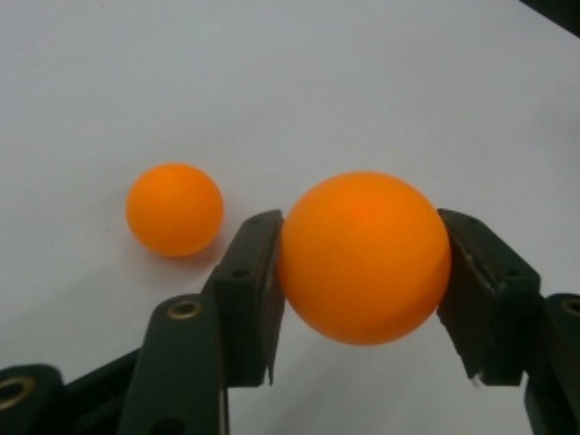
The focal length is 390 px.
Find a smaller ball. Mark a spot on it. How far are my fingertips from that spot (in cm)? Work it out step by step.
Where the fingertips would meet: at (356, 240), depth: about 11.2 cm
Smaller ball: at (173, 207), depth: about 15.4 cm
Ahead = object depth - fingertip depth = 15.4 - 11.2 = 4.2 cm
Right of the fingertips: about -6.8 cm
Down from the fingertips: about -1.0 cm
Total distance = sqrt(ahead^2 + right^2 + down^2) = sqrt(4.2^2 + (-6.8)^2 + (-1.0)^2) = 8.1 cm
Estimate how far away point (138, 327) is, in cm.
15.6
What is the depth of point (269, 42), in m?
0.283
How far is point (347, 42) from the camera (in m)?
0.308
